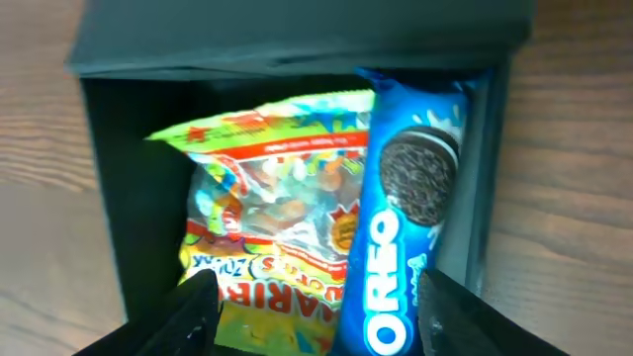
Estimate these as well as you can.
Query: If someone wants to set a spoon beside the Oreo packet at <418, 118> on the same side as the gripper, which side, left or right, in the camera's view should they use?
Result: left
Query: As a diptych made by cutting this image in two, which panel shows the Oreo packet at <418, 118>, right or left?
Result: right
